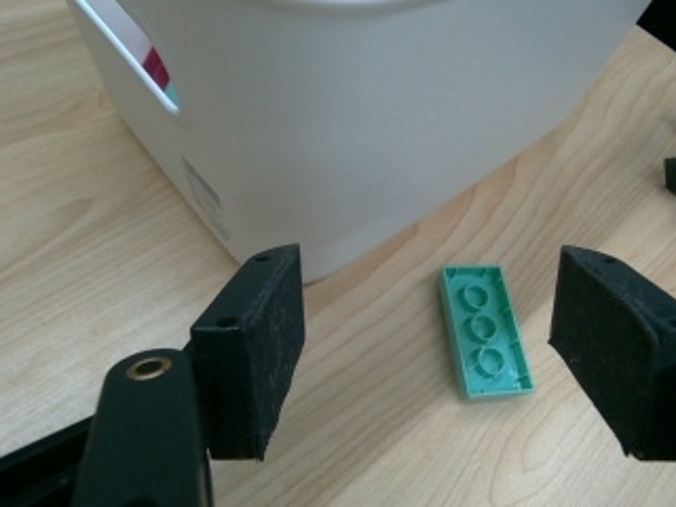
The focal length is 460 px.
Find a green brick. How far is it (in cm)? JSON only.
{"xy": [484, 330], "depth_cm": 21.9}
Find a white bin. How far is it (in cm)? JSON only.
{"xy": [360, 117], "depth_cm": 12.4}
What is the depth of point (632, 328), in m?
0.074
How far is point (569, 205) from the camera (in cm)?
28.4
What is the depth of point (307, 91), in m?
0.108
